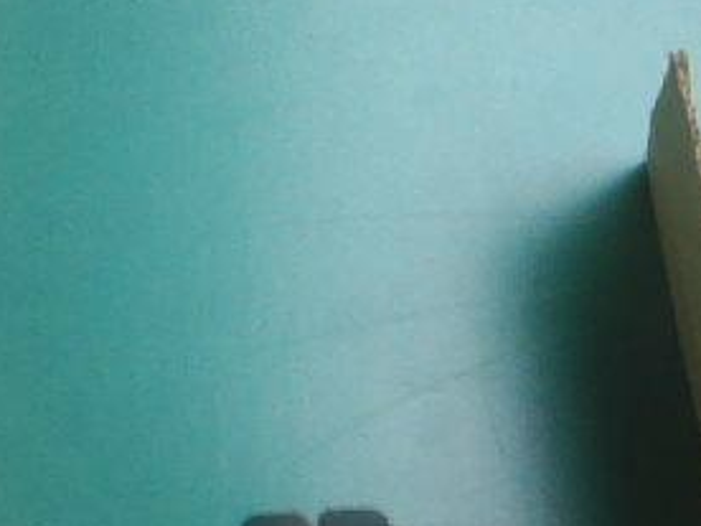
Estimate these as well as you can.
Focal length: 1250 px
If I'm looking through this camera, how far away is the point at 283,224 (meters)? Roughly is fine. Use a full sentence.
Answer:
The distance between the lens and the point at 283,224 is 0.34 m.
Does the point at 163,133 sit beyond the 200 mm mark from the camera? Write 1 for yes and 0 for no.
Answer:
1
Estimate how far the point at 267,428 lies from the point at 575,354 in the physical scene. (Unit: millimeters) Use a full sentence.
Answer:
The point at 575,354 and the point at 267,428 are 84 mm apart.
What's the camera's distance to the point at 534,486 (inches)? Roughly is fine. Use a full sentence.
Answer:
In camera coordinates, the point at 534,486 has a depth of 13 in.
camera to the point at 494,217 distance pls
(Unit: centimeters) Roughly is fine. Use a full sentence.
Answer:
The z-distance from the camera to the point at 494,217 is 34 cm.
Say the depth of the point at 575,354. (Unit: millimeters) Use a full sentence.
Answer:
The estimated depth of the point at 575,354 from the camera is 337 mm.
